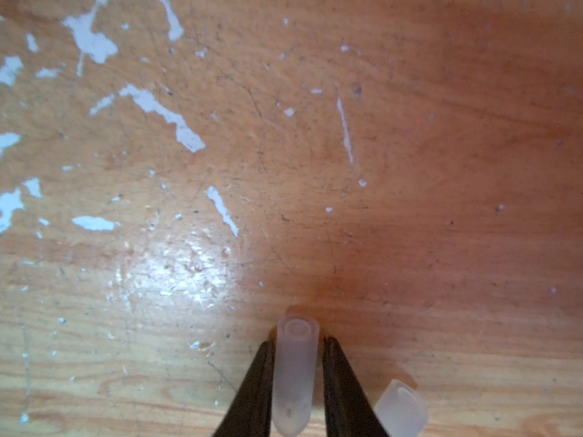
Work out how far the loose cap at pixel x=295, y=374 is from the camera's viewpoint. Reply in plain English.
Judging by eye, the loose cap at pixel x=295, y=374 is 95 mm from the camera.

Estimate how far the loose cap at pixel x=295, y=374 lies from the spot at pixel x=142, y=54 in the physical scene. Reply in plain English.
The 3D distance between the spot at pixel x=142, y=54 and the loose cap at pixel x=295, y=374 comes to 119 mm.

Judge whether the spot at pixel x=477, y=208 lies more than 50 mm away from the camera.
yes

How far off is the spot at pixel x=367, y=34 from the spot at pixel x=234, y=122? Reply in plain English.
The distance of the spot at pixel x=234, y=122 from the spot at pixel x=367, y=34 is about 52 mm.

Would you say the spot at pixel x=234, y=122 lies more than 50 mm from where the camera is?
yes

